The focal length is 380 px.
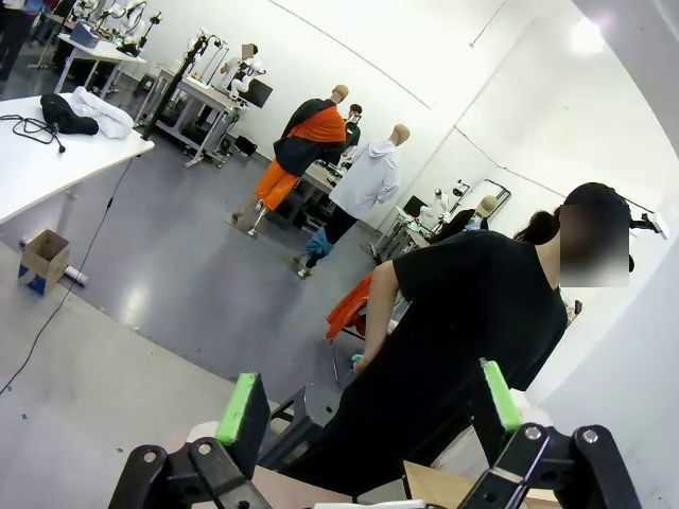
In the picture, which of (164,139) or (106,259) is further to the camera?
(164,139)

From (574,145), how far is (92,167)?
4.596 metres

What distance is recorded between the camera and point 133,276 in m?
2.142

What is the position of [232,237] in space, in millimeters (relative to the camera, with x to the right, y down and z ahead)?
(-987, -214, 3393)

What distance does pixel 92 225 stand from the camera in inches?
87.94

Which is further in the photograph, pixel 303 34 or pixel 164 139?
pixel 303 34

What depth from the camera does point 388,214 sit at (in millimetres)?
6226

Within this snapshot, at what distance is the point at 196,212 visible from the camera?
333.9 centimetres

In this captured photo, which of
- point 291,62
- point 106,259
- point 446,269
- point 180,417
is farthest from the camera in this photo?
point 291,62

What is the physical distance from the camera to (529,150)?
4853 mm

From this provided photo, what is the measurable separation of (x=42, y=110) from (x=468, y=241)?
1.570 m

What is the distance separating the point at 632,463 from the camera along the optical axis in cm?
235.1

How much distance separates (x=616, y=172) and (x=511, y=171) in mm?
2343

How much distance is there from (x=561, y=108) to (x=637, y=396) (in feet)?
13.251

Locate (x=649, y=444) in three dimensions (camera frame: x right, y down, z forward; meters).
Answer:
(2.710, 1.621, 2.284)

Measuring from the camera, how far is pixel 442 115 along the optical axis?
18.534 feet

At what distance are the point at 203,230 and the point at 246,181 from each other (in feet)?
5.980

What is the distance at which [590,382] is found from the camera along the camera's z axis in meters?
1.872

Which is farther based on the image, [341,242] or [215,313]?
[341,242]

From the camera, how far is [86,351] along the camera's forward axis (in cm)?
149.1

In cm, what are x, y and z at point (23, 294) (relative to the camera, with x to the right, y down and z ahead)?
(-156.9, 16.6, 142.5)

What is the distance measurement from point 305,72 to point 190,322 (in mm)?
4512

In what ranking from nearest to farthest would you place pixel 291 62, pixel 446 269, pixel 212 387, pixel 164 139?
pixel 446 269, pixel 212 387, pixel 164 139, pixel 291 62
